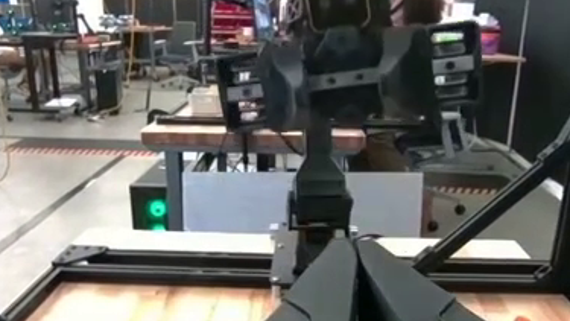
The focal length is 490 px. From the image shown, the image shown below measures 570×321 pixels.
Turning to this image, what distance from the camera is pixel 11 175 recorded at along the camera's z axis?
3.85m

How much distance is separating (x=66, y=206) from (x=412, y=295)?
3.53 metres

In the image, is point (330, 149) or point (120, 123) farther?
point (120, 123)

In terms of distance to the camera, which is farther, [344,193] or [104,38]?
[104,38]

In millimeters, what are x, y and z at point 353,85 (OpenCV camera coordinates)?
(49, -53, 353)

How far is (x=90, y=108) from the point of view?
5.66 metres

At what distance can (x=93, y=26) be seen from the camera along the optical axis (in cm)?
552.1

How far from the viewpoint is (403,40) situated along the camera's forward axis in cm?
33.0

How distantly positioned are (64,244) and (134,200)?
0.79m

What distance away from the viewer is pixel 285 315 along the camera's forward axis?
69 mm

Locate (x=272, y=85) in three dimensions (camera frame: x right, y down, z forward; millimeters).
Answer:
(-8, -52, 349)

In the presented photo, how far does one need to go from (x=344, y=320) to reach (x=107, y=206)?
3.44 m

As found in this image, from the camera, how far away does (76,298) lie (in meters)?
0.67

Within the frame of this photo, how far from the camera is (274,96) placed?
0.35 m

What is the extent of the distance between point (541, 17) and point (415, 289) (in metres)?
4.07

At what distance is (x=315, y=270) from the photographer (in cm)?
8.5

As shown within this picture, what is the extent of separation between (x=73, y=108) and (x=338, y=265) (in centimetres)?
614.2

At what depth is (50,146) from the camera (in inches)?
184.38

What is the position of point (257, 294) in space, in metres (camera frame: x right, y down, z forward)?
(-0.037, 0.187, 0.684)

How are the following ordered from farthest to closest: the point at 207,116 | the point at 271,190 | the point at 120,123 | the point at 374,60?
the point at 120,123 → the point at 207,116 → the point at 271,190 → the point at 374,60

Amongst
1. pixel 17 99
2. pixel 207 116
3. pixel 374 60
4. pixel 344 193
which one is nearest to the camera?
pixel 374 60

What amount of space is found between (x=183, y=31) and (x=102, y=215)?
291.3cm

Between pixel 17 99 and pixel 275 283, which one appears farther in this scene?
pixel 17 99
